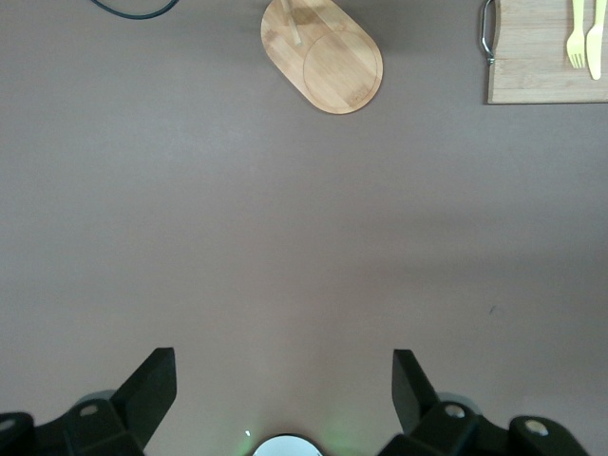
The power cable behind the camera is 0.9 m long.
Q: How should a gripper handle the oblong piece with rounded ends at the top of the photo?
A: Grip it firmly by its edges and keep it level while lifting.
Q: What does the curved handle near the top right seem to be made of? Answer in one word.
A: Metal
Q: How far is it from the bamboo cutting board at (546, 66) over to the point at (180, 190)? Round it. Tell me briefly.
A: Best guess: 64 centimeters.
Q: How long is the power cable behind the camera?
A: The power cable behind the camera is 0.9 m long.
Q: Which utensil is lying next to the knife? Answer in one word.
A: Fork
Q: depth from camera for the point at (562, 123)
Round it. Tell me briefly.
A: 61 centimeters or so.
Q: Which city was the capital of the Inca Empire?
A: Cusco, in present-day Peru
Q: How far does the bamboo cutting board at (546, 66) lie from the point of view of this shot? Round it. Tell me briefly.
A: That's 58 centimeters.
